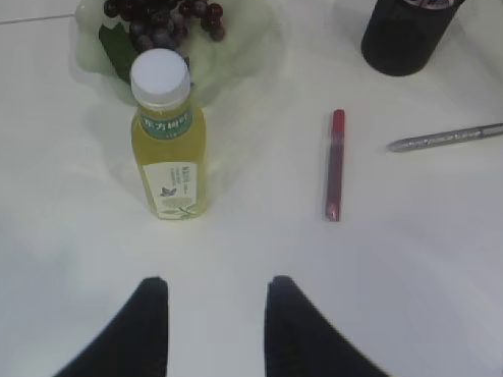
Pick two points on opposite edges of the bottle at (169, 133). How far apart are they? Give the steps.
Actual size ≈ 5.8 cm
Opposite edges: (131, 135), (205, 133)
Size in pixels = √((205 − 131)² + (135 − 133)²) = 74 px
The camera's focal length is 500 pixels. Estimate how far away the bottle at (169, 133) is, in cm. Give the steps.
Depth = focal length × actual size / size in pixels = 500 × 5.8 / 74 = 39.2 cm
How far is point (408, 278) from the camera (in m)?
0.481
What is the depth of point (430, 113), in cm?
56.3
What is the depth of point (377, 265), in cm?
48.7
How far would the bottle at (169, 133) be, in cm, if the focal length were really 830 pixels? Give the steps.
Depth = focal length × actual size / size in pixels = 830 × 5.8 / 74 = 65.1 cm
